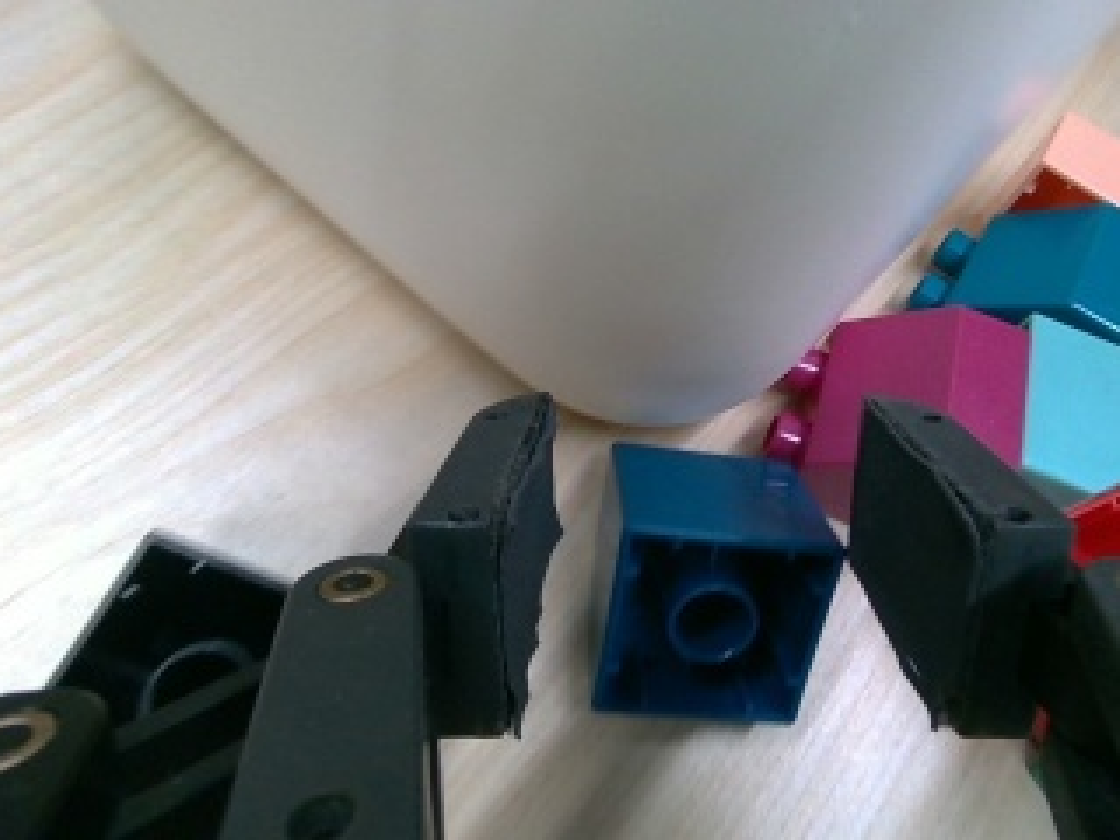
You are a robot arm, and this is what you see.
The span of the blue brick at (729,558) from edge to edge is 2.8 cm.
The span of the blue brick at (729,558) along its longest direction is 4.0 cm.
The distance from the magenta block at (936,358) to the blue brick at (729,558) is 5.5 cm.
